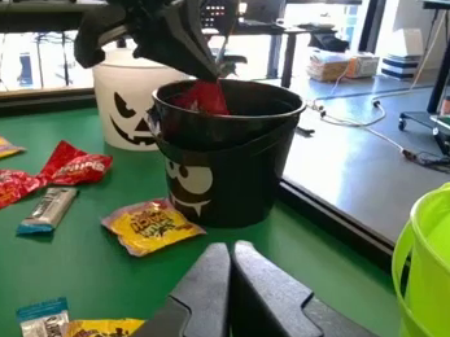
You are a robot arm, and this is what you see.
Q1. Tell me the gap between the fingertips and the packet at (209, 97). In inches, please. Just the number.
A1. 12.5

